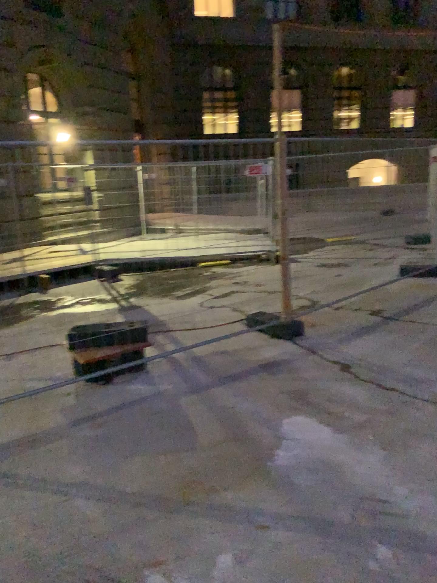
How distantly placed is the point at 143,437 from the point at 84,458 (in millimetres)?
390

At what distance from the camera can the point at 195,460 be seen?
285cm

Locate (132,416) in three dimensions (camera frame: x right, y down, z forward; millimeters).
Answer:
(-605, 931, 3420)

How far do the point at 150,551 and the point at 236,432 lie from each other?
109cm

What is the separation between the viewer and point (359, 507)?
2.35 meters

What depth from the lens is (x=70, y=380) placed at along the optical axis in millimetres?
4078

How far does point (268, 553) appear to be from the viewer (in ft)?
6.90

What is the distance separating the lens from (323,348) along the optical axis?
4.55 meters

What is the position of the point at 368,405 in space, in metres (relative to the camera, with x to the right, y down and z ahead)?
(1.06, 0.84, 3.39)

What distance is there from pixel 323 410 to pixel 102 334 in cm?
199

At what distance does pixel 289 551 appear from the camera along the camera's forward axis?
82.9 inches

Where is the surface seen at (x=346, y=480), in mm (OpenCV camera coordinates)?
(684, 1040, 2574)

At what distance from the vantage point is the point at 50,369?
429 centimetres

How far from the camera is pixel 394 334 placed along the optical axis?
15.7 ft

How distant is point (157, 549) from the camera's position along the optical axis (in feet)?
7.11

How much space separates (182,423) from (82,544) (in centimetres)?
117

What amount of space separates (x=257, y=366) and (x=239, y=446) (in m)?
1.28
